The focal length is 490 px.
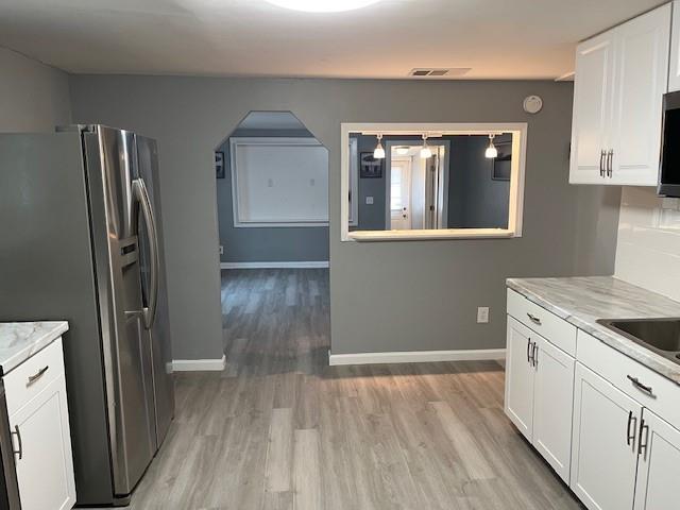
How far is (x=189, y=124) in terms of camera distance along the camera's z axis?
3.67m

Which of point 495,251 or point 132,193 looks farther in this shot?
point 495,251

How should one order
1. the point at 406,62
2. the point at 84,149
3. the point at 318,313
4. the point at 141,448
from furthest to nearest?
the point at 318,313 > the point at 406,62 > the point at 141,448 > the point at 84,149

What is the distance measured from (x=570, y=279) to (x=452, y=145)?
492 centimetres

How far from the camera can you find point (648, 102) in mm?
2150

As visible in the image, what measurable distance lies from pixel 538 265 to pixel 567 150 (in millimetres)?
947

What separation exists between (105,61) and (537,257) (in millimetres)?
3470

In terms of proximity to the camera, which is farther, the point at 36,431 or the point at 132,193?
the point at 132,193

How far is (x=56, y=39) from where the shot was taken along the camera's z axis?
8.48ft

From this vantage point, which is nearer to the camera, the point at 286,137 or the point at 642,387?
the point at 642,387

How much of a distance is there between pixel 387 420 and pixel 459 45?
2285 mm

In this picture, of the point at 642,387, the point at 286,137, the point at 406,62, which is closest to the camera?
the point at 642,387

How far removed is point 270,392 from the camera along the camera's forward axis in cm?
357

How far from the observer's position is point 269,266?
8.09 m

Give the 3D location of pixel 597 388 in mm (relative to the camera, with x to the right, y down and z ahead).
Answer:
(1070, 554, 2047)

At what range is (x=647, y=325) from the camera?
6.97ft

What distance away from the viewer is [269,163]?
7879 millimetres

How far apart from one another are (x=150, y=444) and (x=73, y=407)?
1.76 feet

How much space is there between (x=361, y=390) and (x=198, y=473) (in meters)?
1.35

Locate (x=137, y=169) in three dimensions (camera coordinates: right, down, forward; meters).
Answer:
(-1.01, -0.43, 2.46)

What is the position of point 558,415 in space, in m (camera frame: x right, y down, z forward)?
(1.05, 0.77, 2.37)

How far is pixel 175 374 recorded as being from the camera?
3.90 m

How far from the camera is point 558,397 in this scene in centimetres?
236
